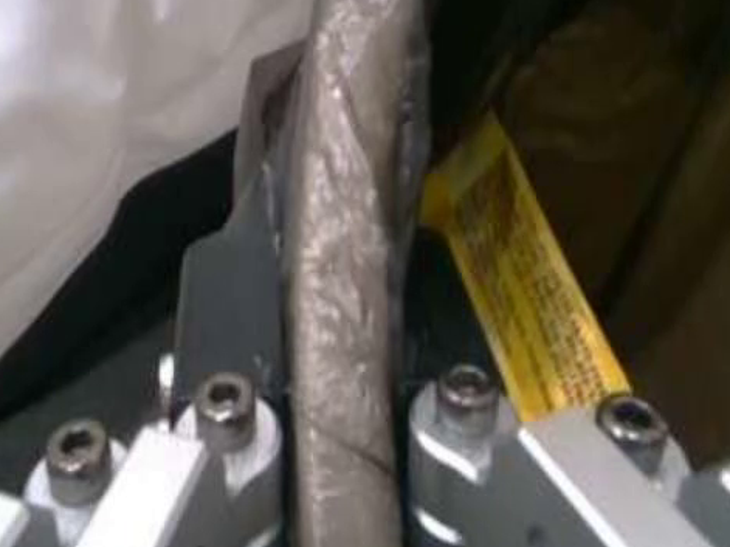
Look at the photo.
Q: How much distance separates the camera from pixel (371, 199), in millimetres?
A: 112 millimetres
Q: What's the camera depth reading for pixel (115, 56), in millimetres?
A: 227 millimetres
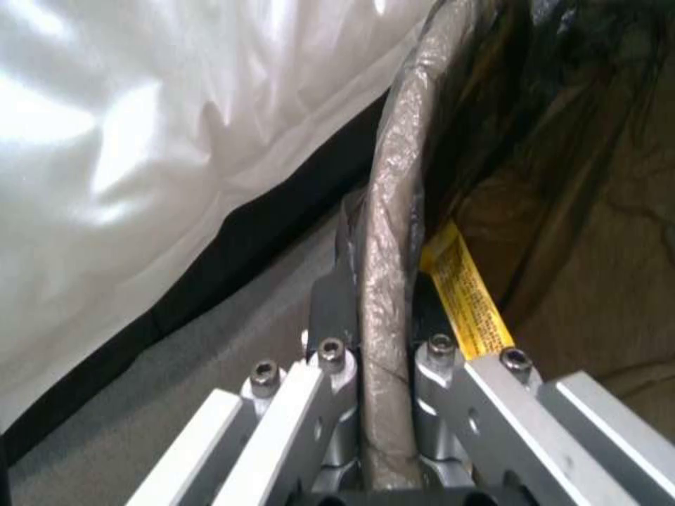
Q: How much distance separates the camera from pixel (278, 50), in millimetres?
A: 241 millimetres
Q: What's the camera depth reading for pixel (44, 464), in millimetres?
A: 300 millimetres
